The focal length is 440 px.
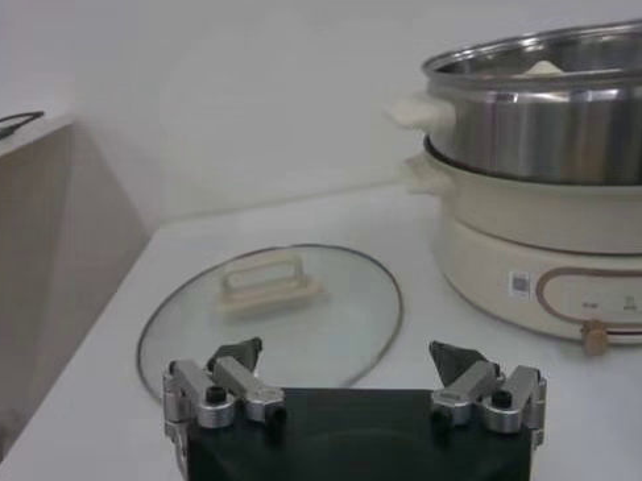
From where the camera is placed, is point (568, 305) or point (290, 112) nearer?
point (568, 305)

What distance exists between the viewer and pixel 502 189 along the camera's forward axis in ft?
1.075

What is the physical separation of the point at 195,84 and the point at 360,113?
25.4 centimetres

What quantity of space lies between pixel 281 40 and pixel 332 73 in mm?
87

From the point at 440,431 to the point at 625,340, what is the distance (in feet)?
0.929

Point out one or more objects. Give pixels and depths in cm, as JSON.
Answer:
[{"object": "cover", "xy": [272, 314], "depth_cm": 46.7}, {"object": "steamer", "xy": [592, 195], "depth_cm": 28.8}]

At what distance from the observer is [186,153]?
702mm

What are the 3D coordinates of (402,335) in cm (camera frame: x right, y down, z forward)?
(7.7, 8.9, 40.6)

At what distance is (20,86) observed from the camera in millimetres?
647

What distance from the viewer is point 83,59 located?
2.076 feet

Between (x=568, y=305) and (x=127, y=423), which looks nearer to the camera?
(x=568, y=305)

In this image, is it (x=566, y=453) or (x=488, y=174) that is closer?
(x=566, y=453)

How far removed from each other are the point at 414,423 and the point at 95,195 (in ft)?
2.380

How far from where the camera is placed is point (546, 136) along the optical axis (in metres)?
0.287

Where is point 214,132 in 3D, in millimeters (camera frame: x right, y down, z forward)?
(-168, -170, 687)

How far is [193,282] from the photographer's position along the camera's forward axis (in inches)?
21.53

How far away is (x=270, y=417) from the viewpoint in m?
0.146

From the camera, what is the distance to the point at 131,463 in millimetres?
335
